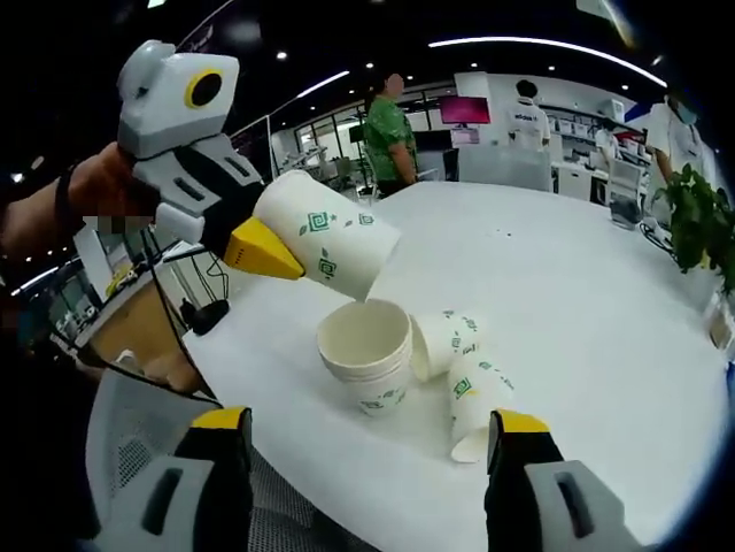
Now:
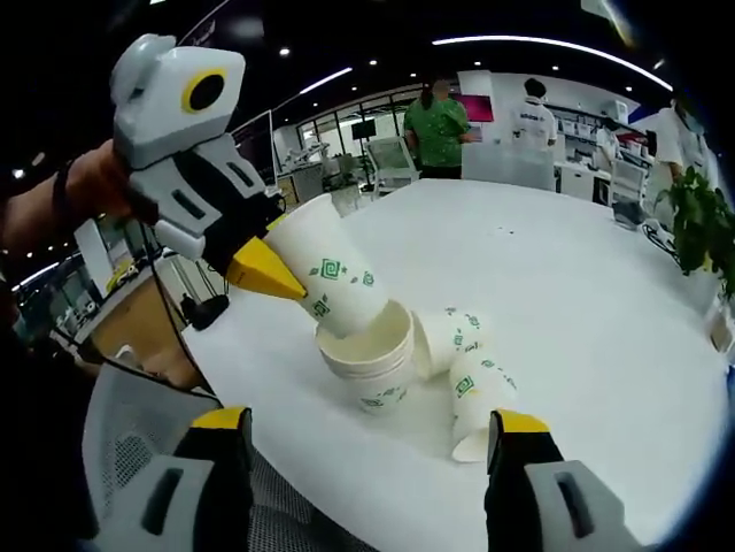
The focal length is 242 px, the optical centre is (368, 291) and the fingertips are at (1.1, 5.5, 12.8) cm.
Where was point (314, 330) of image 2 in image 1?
[313, 334]
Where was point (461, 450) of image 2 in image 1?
[459, 450]
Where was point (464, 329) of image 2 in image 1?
[462, 332]
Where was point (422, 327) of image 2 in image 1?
[420, 330]
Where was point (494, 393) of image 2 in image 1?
[492, 394]
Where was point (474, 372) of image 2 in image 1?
[472, 373]
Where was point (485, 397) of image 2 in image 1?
[483, 398]
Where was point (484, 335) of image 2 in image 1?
[481, 337]
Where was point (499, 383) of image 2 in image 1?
[496, 384]
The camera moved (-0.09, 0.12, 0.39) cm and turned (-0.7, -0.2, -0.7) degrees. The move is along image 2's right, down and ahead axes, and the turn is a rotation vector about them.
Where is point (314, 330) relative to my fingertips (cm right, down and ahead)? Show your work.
In image 1: (313, 334)
Lens distortion: small
With the camera's turn undone = (313, 334) rotated by (0.7, 0.2, 0.7) degrees = (313, 330)
Shift in x = 313 − 314 = -1 px, too small to triangulate
Depth ≈ 34.2 cm
Right of the camera ≈ -7.9 cm
Down from the camera ≈ 5.6 cm
Offset = (right, down, depth) − fingertips = (-7.9, 5.6, 34.2) − (1.1, 5.5, 12.8) = (-9.0, 0.1, 21.4) cm
Would closing now pinch that exact spot? no
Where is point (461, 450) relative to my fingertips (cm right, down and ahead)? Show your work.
In image 1: (459, 450)
Lens distortion: too large to triangulate
Depth ≈ 14.6 cm
Right of the camera ≈ 7.1 cm
Down from the camera ≈ 12.1 cm
Offset = (right, down, depth) − fingertips = (7.1, 12.1, 14.6) − (1.1, 5.5, 12.8) = (6.0, 6.6, 1.8) cm
Would closing now pinch that exact spot? no
